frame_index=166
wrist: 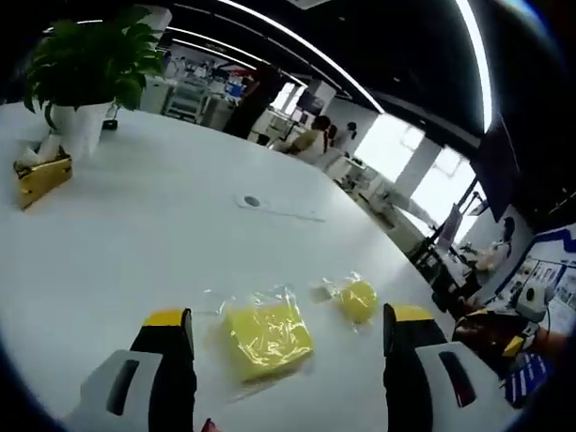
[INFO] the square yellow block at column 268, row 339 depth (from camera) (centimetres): 18
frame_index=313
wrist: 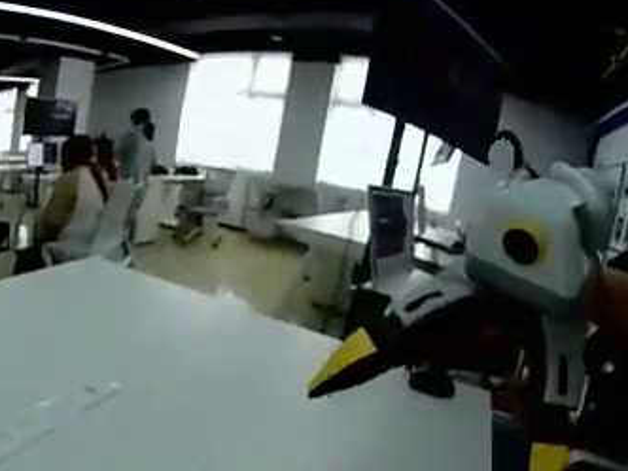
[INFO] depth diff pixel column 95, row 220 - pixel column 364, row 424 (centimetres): 140
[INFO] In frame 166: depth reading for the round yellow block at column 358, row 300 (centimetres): 31
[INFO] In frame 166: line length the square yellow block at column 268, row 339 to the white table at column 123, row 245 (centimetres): 22
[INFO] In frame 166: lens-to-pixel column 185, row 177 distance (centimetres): 41
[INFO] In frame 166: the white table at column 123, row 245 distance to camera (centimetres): 20
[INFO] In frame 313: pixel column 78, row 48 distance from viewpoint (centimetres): 495
